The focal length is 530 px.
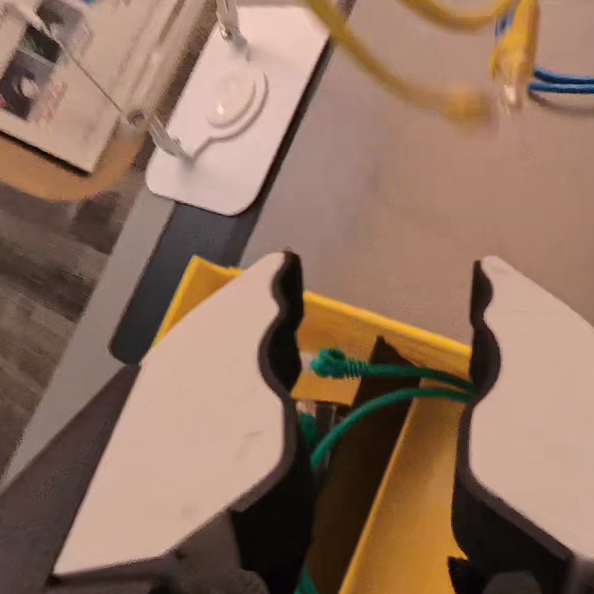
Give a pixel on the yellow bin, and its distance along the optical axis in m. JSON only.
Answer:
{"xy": [372, 325], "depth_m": 0.286}

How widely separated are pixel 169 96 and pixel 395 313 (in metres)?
0.390

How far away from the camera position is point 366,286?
1.349 ft

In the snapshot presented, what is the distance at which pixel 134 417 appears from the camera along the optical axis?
88 mm

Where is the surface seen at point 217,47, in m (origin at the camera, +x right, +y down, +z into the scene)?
(-0.078, -0.272, 0.600)

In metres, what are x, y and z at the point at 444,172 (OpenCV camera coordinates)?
(0.118, -0.097, 0.397)

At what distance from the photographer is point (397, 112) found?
0.441m

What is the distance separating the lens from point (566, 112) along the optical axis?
0.351m

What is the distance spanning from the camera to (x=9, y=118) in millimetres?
376

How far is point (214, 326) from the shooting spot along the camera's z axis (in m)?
0.106

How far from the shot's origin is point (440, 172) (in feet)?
1.311

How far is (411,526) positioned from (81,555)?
0.308 meters

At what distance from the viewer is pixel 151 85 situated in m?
0.396
